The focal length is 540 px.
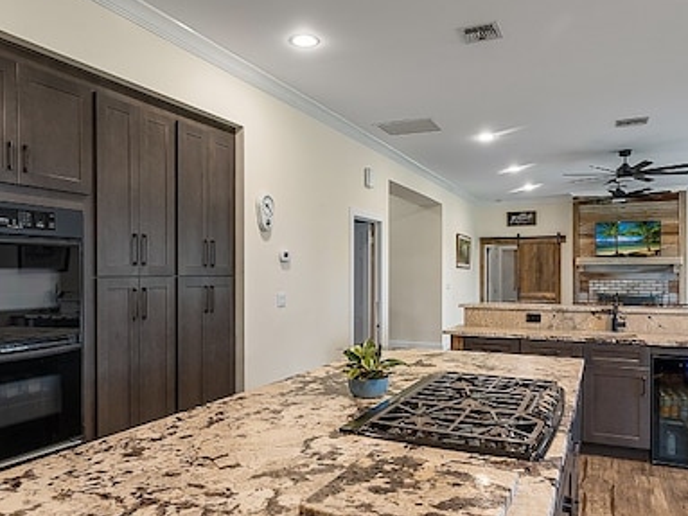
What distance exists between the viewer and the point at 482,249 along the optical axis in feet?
34.3

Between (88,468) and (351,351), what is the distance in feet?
2.95

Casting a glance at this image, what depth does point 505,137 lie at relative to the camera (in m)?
5.56

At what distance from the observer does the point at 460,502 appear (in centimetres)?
92

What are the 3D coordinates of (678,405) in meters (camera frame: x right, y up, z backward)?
(2.26, -1.00, -3.55)

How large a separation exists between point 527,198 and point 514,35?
23.2ft

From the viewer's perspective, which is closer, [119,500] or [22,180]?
[119,500]

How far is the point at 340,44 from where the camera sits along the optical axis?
3376 millimetres

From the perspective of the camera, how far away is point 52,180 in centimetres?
254

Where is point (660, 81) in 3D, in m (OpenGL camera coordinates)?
(2.33, 1.29, -3.95)

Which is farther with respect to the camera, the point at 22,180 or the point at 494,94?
the point at 494,94

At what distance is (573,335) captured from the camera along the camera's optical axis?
388cm

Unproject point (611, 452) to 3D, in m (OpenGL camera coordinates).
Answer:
(1.91, -1.39, -3.75)

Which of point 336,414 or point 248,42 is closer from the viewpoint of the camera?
point 336,414

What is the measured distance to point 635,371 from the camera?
3.57 meters

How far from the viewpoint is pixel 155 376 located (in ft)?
10.0

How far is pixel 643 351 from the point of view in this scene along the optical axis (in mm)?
3557

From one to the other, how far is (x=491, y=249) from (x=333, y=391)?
9099mm

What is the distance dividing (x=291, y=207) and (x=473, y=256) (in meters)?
6.52

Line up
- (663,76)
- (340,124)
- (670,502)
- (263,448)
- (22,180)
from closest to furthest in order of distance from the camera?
1. (263,448)
2. (22,180)
3. (670,502)
4. (663,76)
5. (340,124)

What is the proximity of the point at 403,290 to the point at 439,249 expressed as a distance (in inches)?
33.2

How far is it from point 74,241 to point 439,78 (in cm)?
266

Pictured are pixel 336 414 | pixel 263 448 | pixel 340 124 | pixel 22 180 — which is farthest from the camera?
pixel 340 124
